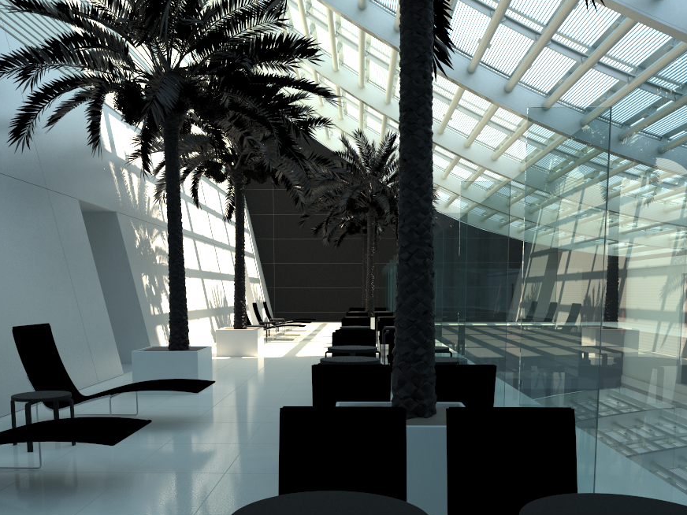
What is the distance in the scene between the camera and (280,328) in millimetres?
28742

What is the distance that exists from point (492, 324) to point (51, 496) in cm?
454

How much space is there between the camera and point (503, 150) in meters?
21.2

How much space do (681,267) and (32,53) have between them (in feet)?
29.5

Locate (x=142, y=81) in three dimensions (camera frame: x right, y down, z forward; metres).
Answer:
(-3.00, -2.58, 10.80)

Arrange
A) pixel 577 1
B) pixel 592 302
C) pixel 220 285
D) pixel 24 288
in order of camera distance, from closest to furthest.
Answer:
pixel 592 302 → pixel 24 288 → pixel 577 1 → pixel 220 285

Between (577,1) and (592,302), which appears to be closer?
(592,302)

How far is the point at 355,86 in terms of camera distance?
2297cm

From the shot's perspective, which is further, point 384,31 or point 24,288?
point 384,31

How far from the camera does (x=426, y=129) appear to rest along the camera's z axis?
500 cm

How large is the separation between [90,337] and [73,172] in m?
3.24

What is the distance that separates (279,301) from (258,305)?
403cm

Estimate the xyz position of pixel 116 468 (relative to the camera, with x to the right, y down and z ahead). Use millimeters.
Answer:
(-1971, 1814, 5712)

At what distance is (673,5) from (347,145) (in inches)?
568

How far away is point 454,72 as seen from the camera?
16.8 metres

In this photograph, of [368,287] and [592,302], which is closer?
[592,302]

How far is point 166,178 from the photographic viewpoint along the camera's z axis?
35.7 feet

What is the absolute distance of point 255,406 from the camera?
8968 mm

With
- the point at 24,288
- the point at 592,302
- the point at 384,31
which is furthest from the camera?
the point at 384,31

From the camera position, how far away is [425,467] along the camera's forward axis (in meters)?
4.36

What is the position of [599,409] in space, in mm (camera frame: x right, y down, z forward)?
(1641, 968, 4313)

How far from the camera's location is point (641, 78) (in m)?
13.2

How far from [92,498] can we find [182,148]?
36.4 feet
